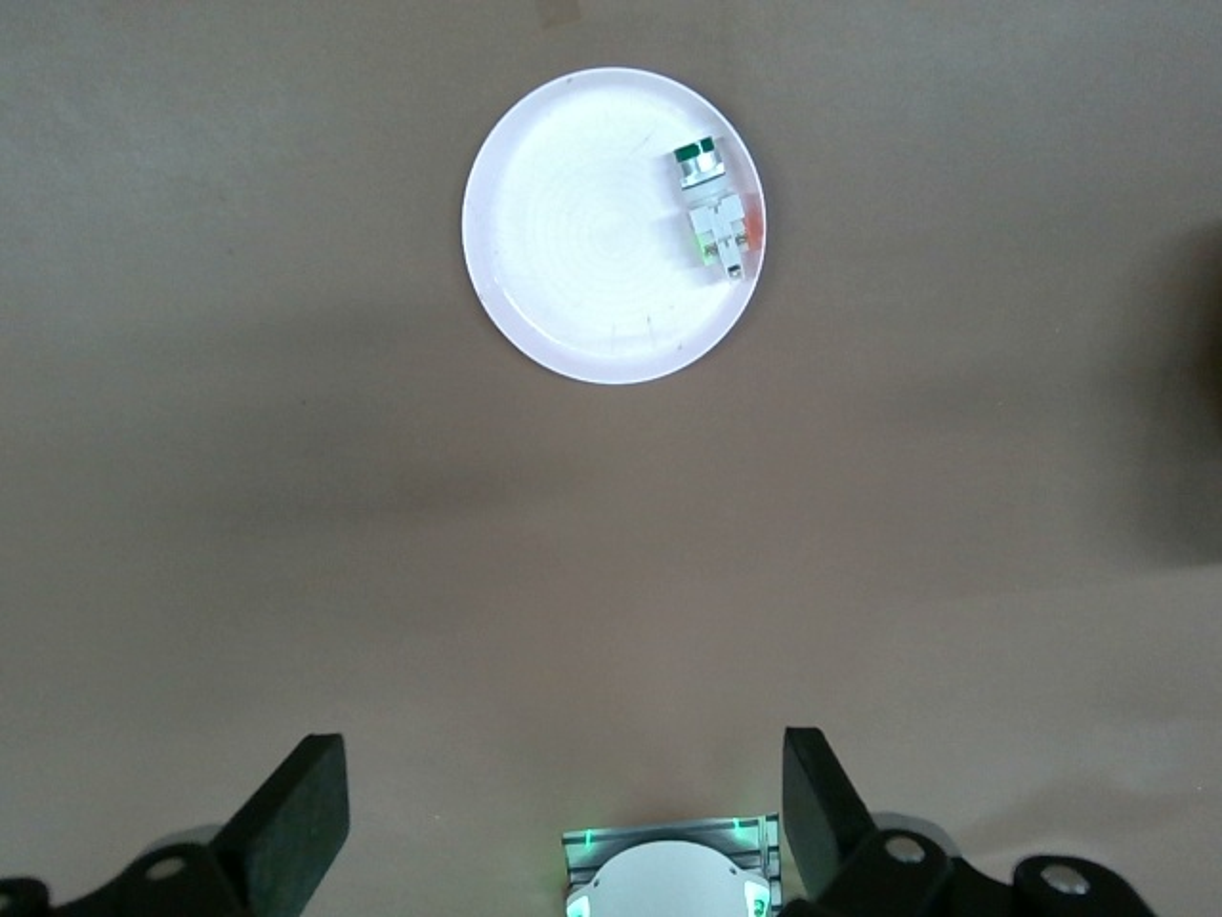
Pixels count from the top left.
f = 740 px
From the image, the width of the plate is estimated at 0.186 metres.
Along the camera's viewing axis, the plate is 0.472 metres out.
